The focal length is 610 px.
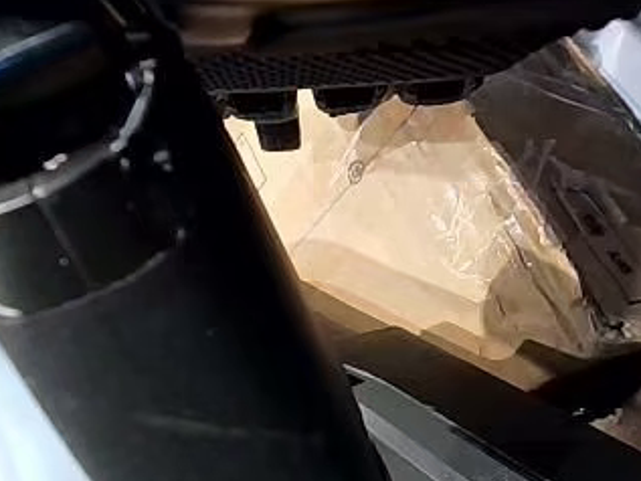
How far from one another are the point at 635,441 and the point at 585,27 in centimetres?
14.5

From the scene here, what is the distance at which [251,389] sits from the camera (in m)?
0.068

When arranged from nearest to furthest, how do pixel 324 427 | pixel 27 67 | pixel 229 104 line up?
pixel 27 67 < pixel 324 427 < pixel 229 104

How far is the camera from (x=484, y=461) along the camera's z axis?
11.6 cm

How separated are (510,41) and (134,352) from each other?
2.03 inches

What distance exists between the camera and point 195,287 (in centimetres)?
6.2

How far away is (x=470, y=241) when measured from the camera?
15.6 cm

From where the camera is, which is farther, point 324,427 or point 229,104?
point 229,104

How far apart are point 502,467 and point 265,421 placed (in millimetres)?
63

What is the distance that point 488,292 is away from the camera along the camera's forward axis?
15.0 centimetres

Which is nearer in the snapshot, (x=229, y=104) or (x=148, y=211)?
(x=148, y=211)

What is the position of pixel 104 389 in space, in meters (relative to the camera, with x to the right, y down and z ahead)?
(-0.023, 0.016, 0.064)

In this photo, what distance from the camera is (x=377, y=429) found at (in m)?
0.127

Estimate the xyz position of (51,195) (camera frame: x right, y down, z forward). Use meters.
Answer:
(-0.024, -0.004, 0.054)

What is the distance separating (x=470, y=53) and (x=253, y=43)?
24 mm

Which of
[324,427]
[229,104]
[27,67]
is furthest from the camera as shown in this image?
[229,104]

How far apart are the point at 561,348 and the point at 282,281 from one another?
0.324ft

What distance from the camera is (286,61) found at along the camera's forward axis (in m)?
0.067

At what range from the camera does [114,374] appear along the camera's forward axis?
0.209ft

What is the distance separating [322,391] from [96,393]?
2.7 cm

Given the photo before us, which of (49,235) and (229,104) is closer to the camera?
(49,235)

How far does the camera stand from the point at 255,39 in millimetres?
61

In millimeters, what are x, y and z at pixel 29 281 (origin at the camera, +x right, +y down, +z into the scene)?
(-28, 4, 58)
